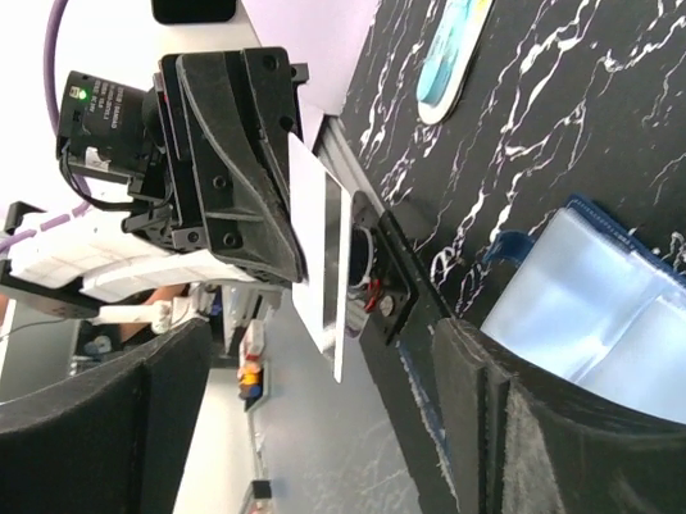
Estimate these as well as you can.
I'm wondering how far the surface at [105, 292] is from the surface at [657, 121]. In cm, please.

49.7 centimetres.

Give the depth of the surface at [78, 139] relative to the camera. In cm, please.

29.2 centimetres.

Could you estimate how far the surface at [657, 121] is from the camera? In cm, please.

25.4 centimetres.

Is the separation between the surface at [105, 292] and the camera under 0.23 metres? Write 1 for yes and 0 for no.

0

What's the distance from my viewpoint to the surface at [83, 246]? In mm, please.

440 millimetres.

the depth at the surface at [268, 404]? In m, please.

0.856 metres.

